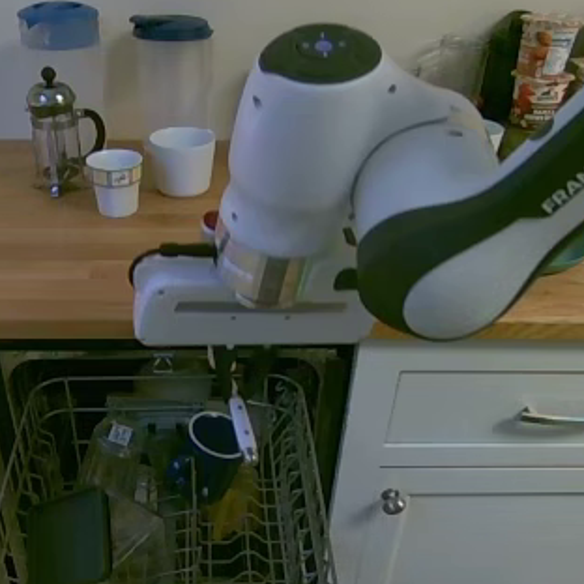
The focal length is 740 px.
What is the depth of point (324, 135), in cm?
44.3
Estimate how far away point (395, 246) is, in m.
0.423
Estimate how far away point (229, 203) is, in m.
0.523
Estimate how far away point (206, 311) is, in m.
0.593
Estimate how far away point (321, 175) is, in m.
0.463
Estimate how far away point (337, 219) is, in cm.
51.9
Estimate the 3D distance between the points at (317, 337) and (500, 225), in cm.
24.3
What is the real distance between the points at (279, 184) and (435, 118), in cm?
10.4
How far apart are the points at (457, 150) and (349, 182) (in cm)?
6.8
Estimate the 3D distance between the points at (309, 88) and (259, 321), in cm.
21.5
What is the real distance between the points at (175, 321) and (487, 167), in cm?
25.6
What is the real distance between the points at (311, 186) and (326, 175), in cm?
1.1
